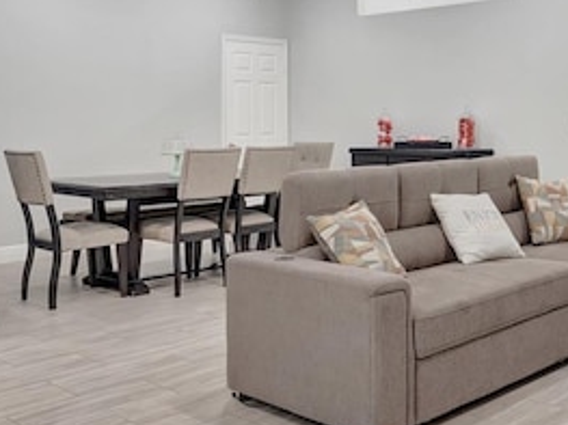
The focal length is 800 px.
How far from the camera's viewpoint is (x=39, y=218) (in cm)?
727

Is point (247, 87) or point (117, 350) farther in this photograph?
point (247, 87)

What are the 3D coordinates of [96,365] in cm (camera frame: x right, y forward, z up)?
(-87, 403, -71)

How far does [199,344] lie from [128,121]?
12.9 ft

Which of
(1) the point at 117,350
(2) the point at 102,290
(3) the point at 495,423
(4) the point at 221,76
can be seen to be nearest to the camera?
(3) the point at 495,423

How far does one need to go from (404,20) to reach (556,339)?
4.98 metres

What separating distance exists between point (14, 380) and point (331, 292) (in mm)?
1705

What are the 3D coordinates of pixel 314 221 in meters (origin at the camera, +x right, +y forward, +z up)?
(0.14, 3.48, -0.03)

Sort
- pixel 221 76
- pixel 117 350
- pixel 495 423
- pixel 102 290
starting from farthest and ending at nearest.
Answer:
pixel 221 76
pixel 102 290
pixel 117 350
pixel 495 423

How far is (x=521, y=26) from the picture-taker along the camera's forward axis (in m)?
6.78

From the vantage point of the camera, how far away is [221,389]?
3600 millimetres

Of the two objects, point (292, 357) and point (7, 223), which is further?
point (7, 223)

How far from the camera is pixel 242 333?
3339mm

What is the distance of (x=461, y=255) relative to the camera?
388 cm

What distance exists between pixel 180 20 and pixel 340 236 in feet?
17.2

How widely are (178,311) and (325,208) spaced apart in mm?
1807

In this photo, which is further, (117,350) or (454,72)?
(454,72)

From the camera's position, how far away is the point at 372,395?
2823 millimetres

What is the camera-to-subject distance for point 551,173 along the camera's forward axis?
6.72 m

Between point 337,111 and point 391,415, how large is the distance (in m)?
6.05

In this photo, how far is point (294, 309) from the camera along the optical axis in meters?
3.10

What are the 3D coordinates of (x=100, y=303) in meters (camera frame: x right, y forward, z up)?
(-1.16, 5.39, -0.56)

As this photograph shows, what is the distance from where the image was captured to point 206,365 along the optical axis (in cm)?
396
